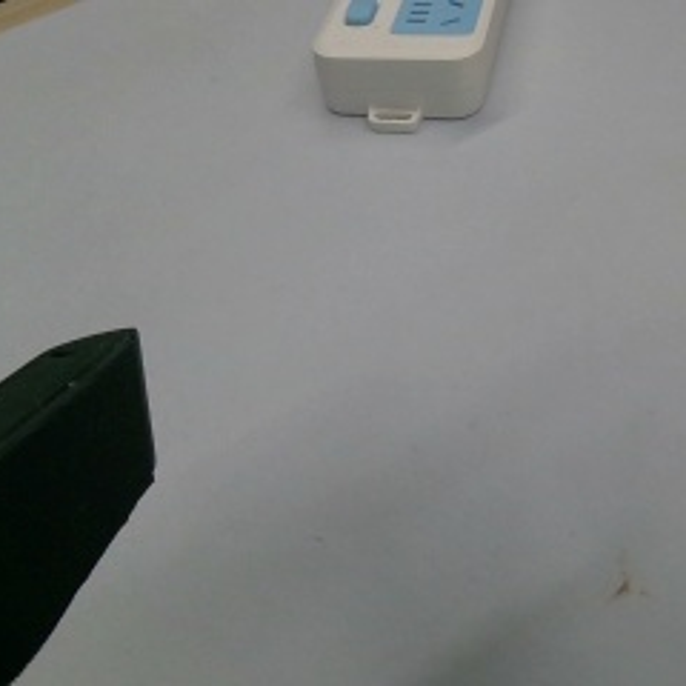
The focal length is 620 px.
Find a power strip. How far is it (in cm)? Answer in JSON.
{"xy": [404, 50], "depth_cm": 24.1}
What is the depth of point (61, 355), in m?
0.08
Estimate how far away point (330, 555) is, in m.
0.16
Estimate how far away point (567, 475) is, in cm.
16.5
